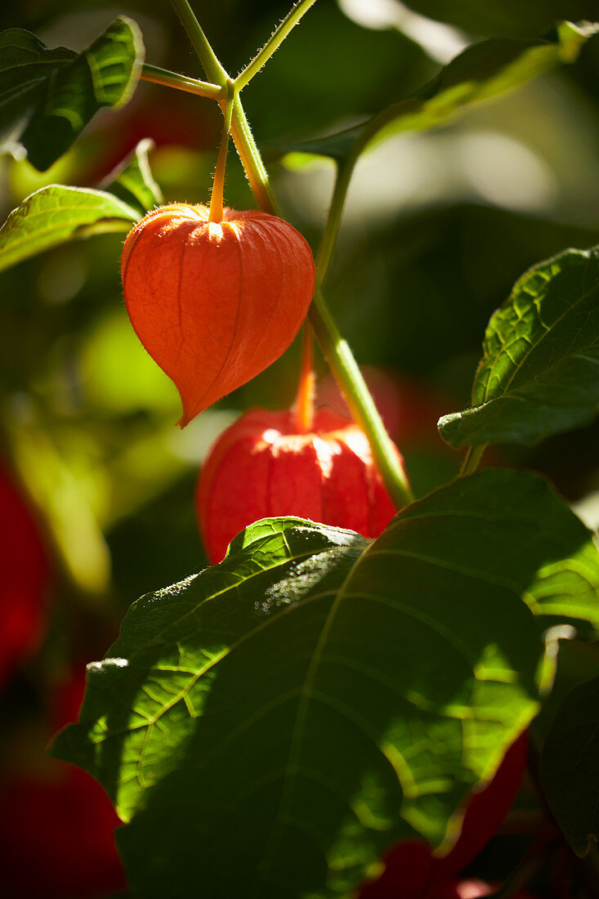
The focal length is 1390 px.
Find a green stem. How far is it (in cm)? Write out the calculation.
Location: (222, 159)
Endpoints: (213, 221), (230, 78)
Size in the image = sqrt((230 - 213)^2 + (221 - 78)^2) = 144 px
Physical size: about 3.2 cm
Distance from the camera = focal length * physical size / size in the image = 1390 * 3.2 / 144 = 30.9 cm
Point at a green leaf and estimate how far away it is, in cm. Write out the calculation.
Location: (455, 90)
Endpoints: (274, 152), (592, 28)
Size in the image = sqrt((592 - 274)^2 + (152 - 28)^2) = 341 px
Physical size: about 9.6 cm
Distance from the camera = focal length * physical size / size in the image = 1390 * 9.6 / 341 = 39.1 cm
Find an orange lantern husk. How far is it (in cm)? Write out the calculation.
Location: (215, 295)
Endpoints: (182, 426), (231, 210)
Size in the image = sqrt((231 - 182)^2 + (426 - 210)^2) = 221 px
Physical size: about 4.9 cm
Distance from the camera = focal length * physical size / size in the image = 1390 * 4.9 / 221 = 30.8 cm
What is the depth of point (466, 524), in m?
0.29
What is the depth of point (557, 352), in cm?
31.2
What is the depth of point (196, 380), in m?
0.31
